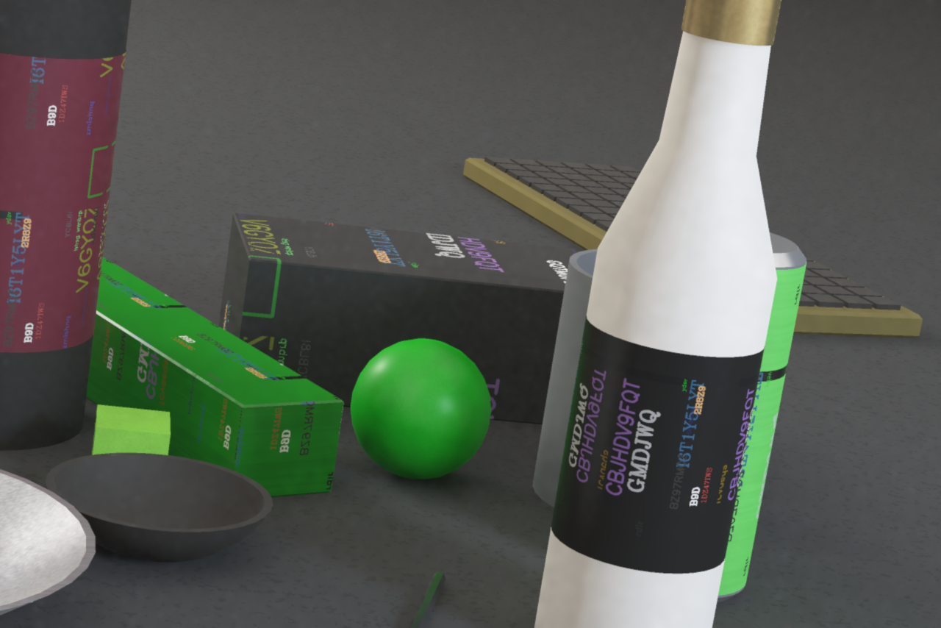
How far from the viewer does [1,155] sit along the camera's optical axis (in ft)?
2.914

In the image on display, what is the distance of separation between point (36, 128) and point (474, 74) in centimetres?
117.7

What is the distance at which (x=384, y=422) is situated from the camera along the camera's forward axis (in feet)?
3.069

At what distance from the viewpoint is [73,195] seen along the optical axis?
0.908m

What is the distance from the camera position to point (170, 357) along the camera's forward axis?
0.942 m

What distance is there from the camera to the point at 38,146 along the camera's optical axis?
0.892 m

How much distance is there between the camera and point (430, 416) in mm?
932

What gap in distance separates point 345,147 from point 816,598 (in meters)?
0.800

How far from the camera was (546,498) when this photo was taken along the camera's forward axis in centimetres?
95.8

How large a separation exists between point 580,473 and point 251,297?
0.279 m

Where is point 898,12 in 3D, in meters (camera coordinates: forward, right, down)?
(3.132, 0.566, -0.398)

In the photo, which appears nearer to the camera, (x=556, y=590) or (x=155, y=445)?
(x=556, y=590)

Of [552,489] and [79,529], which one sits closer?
[79,529]

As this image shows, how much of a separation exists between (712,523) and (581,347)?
7.2cm

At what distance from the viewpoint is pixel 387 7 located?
2395 millimetres

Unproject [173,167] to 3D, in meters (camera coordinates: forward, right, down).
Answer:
(1.484, -0.186, -0.092)

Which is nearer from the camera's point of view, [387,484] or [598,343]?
[598,343]
